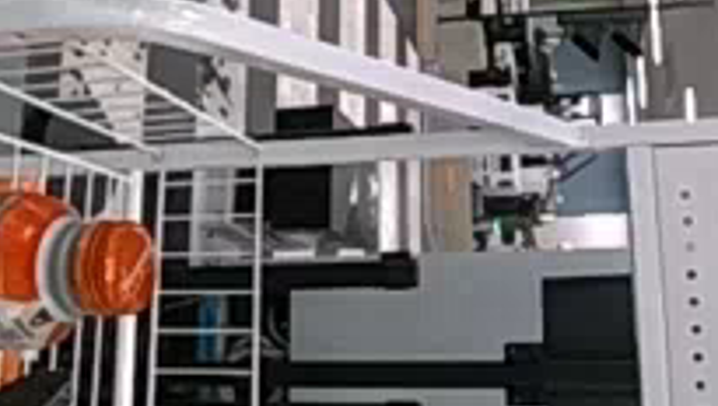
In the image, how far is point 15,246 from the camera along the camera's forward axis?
293 millimetres

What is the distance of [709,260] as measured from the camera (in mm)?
442

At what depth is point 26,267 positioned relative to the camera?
0.293m

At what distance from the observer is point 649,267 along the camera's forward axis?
1.476 feet

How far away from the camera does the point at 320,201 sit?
7.460 feet

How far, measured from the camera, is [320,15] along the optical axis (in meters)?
3.929

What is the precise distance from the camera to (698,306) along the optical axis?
440mm

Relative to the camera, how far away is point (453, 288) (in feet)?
7.184

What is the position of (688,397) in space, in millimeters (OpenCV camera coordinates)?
(189, 112, 434)

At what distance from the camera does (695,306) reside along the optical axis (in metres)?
0.444
